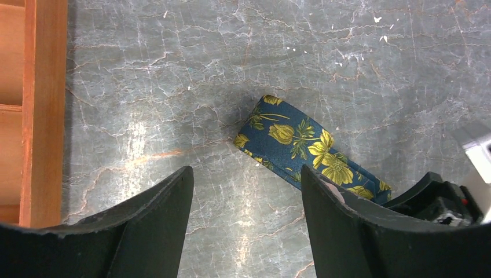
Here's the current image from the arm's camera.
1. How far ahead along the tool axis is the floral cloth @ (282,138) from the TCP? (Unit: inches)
Around 2.2 inches.
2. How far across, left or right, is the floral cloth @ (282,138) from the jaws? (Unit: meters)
0.030 meters right.
